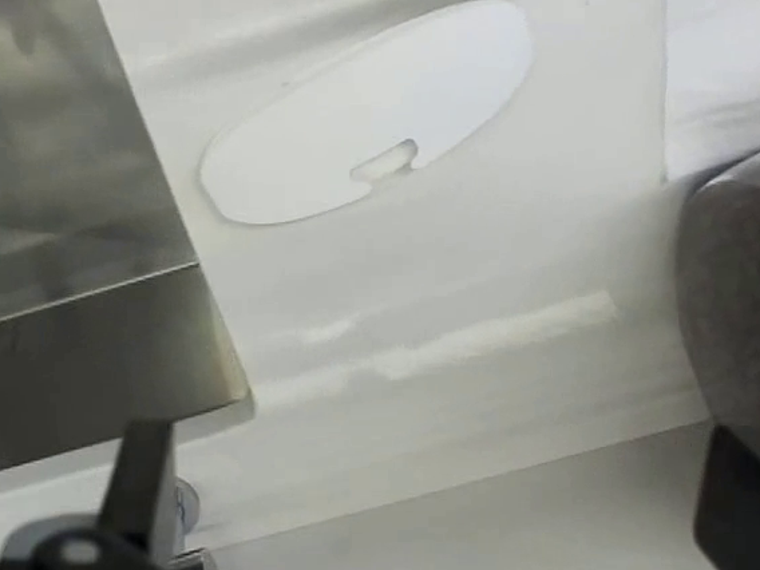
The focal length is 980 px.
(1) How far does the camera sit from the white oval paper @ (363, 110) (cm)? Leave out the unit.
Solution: 41.2
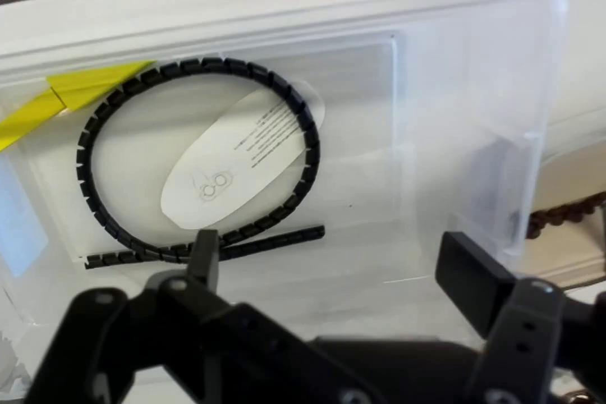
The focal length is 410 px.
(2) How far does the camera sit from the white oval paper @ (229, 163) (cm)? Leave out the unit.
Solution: 30.8
